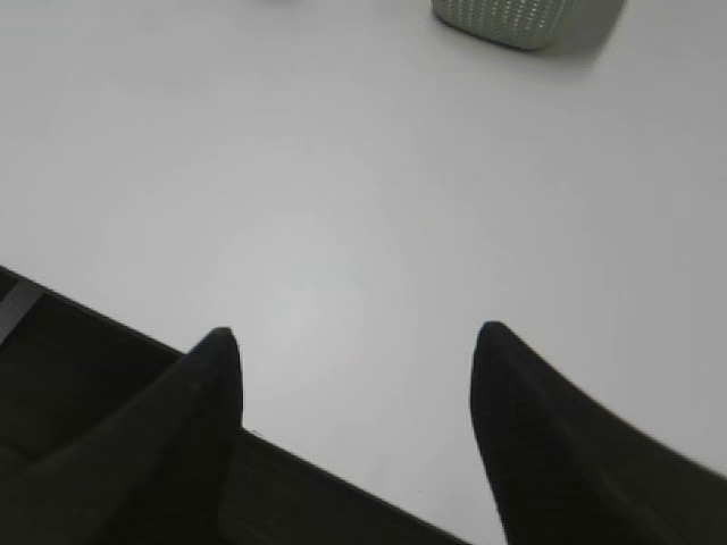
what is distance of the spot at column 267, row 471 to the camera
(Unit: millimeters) It's about 1035 mm away.
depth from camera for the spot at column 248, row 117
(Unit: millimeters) Roughly 451 mm.
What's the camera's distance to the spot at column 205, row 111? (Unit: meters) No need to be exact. 0.45 m or so.
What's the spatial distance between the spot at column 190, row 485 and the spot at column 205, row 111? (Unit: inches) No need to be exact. I'd say 16 in.
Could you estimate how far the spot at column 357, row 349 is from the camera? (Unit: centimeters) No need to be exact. It's about 35 cm away.
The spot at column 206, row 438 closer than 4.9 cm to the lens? no
